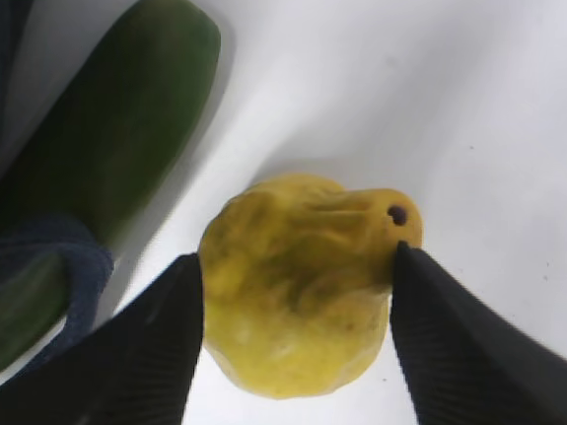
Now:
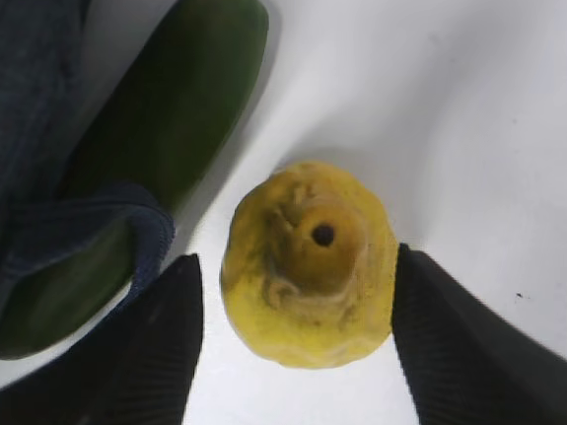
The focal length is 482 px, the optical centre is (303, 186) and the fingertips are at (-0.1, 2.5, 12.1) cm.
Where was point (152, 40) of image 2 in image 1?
[93, 57]
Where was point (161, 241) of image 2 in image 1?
[98, 273]
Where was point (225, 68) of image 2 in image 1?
[173, 87]
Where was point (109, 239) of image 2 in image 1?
[43, 270]
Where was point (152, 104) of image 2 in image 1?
[91, 124]
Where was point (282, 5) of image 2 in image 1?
[236, 21]
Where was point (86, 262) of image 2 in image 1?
[15, 298]
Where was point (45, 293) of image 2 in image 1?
out of view
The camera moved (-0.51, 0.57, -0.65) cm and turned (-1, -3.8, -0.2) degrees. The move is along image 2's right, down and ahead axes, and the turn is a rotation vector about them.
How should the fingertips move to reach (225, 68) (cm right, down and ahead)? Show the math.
In image 1: (173, 87)
Lens distortion: small
With the camera's turn undone = (173, 87) rotated by (1, 3.8, 0.2) degrees = (207, 79)
Disparity in x = 207 - 225 = -18 px
Pixels from centre = 207 - 303 = -96 px
Depth = (focal length × move right - pixels from centre × move ahead) / disparity = (482 × (-0.51) - (-96) × (-0.65)) / (-18) = (-245.82 - 62.4) / (-18) = -308.22 / (-18) = 17.1 cm
Right of the camera = (x - centre x) × depth / focal length = (225 - 303) × 17.1 / 482 = -2.8 cm
Down from the camera = (y - centre y) × depth / focal length = (68 - 186) × 17.1 / 482 = -4.2 cm
From the fingertips = (right, down, depth) - fingertips = (-2.8, -4.2, 17.1) - (-0.1, 2.5, 12.1) = (-2.7, -6.7, 5.0) cm
Is that point where the fingertips would close? no
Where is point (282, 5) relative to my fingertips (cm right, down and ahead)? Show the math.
In image 1: (236, 21)
Lens distortion: small
With the camera's turn undone = (236, 21) rotated by (1, 3.8, 0.2) degrees = (269, 13)
Disparity in x = 269 - 282 = -13 px
Pixels from centre = 269 - 303 = -34 px
Depth = (focal length × move right - pixels from centre × move ahead) / disparity = (482 × (-0.51) - (-34) × (-0.65)) / (-13) = (-245.82 - 22.1) / (-13) = -267.92 / (-13) = 20.6 cm
Right of the camera = (x - centre x) × depth / focal length = (282 - 303) × 20.6 / 482 = -0.9 cm
Down from the camera = (y - centre y) × depth / focal length = (5 - 186) × 20.6 / 482 = -7.7 cm
From the fingertips = (right, down, depth) - fingertips = (-0.9, -7.7, 20.6) - (-0.1, 2.5, 12.1) = (-0.8, -10.2, 8.5) cm
Is that point where the fingertips would close? no
